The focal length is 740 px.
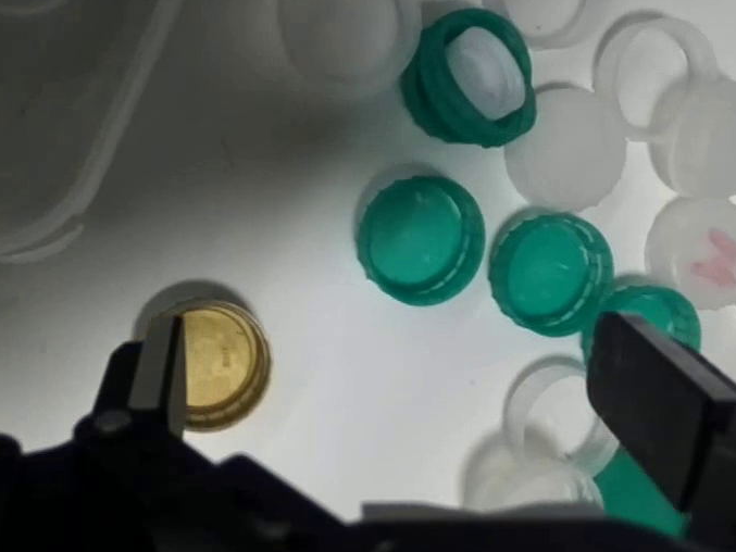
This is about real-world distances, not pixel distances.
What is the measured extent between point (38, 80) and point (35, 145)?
0.057 feet

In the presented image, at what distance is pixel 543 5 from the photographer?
0.248 metres

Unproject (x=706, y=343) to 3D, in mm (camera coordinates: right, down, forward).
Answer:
(119, 24, 293)

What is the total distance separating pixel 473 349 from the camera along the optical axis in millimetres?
257

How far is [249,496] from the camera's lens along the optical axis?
3.64 inches

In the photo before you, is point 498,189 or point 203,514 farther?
point 498,189

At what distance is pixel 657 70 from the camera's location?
0.872ft

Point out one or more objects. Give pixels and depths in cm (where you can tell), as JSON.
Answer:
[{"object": "clear tub", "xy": [140, 74]}, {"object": "brown cap", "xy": [227, 362], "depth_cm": 22.3}]

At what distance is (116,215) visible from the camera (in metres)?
0.205

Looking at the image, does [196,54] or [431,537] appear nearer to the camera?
[431,537]

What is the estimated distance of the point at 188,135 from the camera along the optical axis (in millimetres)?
209

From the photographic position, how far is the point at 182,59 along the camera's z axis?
20.5 centimetres

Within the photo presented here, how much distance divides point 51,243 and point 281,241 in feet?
0.222

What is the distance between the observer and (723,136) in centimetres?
27.3

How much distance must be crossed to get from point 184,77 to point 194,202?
0.036 metres

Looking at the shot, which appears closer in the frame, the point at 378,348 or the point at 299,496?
the point at 299,496

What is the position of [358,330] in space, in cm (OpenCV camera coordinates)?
(-0.4, 1.7, 24.0)

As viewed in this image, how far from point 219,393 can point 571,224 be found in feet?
0.418
